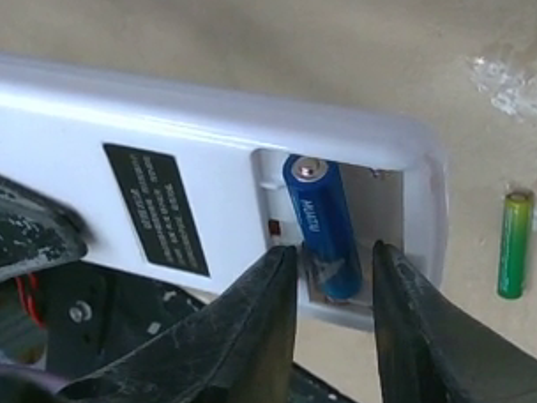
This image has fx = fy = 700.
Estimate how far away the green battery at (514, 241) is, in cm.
28.5
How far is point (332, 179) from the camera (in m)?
0.124
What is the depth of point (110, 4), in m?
0.349
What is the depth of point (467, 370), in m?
0.081
